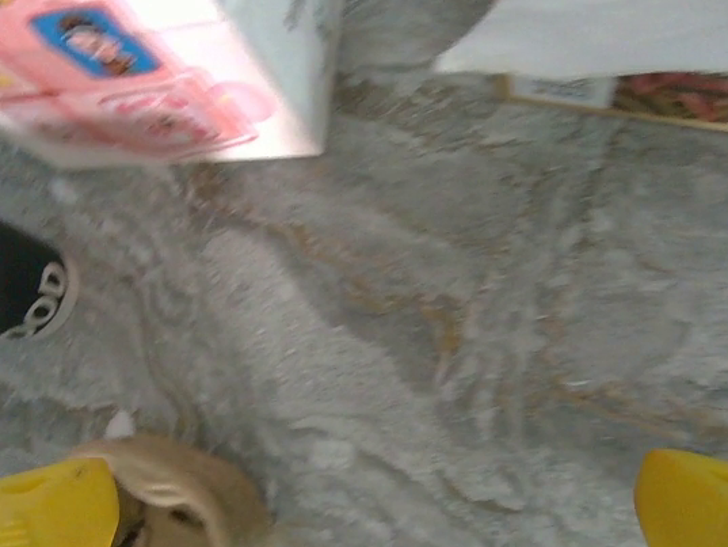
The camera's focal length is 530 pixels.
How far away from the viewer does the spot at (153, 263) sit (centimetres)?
about 33.7cm

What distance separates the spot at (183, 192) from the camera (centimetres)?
about 34.6cm

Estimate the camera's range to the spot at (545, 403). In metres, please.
about 0.244m

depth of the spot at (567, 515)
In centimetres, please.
about 22.9cm

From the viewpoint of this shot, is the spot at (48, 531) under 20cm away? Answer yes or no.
yes

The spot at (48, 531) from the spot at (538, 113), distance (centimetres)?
about 28.2cm

